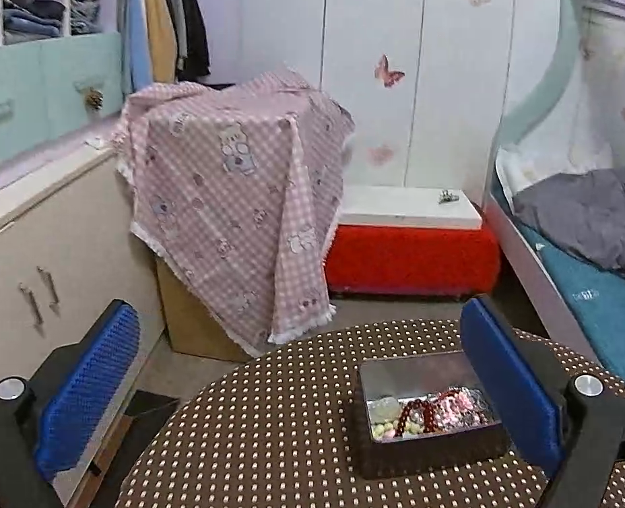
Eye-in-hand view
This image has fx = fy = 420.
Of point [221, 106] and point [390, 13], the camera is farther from point [390, 13].
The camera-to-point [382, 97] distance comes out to 62.2 inches.
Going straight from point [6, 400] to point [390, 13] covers 66.4 inches.
